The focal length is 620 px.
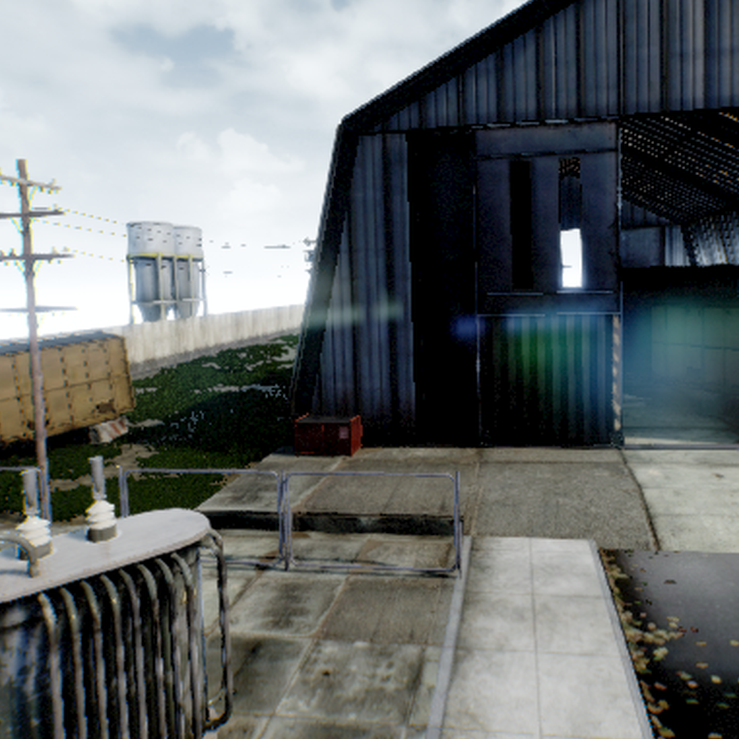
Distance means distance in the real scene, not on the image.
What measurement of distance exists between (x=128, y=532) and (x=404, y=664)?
4.83 m

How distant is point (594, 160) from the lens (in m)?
18.6

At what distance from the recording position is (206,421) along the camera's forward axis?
28.5m

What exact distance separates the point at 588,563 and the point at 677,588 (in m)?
1.77

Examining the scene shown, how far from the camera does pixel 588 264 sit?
19108mm

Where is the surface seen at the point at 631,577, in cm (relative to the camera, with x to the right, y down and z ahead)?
(549, 428, 1289)

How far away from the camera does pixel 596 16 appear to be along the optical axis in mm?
18090

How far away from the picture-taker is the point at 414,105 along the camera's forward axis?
19802mm

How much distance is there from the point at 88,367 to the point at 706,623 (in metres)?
23.5

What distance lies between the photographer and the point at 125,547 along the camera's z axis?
8.06 m

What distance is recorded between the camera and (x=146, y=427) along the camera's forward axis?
29362 mm

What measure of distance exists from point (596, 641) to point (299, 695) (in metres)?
4.87

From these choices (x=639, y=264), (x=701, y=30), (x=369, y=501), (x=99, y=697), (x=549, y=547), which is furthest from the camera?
(x=639, y=264)

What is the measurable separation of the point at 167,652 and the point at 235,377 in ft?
114

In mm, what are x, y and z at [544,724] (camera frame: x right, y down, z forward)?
(2416, 4803, 8723)

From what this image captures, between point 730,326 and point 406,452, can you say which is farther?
point 730,326

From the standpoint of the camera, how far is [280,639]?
446 inches

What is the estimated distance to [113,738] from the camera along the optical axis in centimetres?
804

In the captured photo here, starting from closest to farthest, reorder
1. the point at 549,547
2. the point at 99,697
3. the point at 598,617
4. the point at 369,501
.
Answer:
the point at 99,697 < the point at 598,617 < the point at 549,547 < the point at 369,501

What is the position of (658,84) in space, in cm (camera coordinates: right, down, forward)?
(902, -890, 1797)

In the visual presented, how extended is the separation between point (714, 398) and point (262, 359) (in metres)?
36.8

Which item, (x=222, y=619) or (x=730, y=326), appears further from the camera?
(x=730, y=326)

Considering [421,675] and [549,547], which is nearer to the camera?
[421,675]
